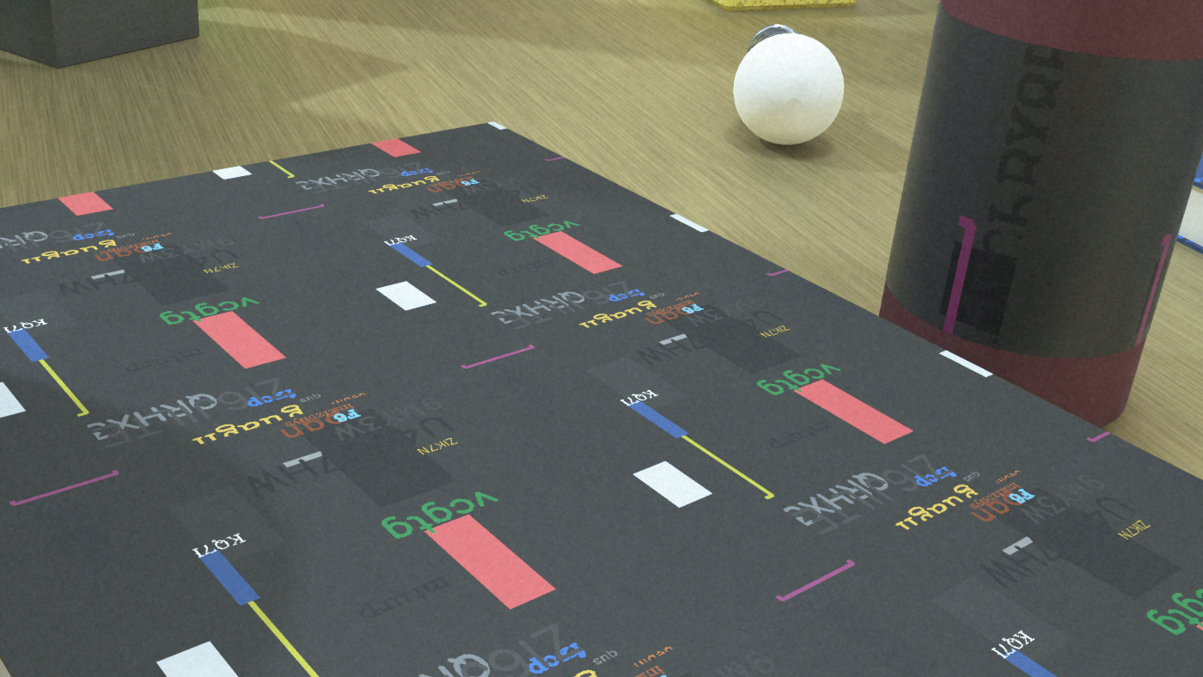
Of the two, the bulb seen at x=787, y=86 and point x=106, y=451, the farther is the bulb seen at x=787, y=86.
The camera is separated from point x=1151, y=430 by 23.2cm.
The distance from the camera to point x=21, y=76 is 35.3cm.
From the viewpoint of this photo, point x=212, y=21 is 41.5cm away.
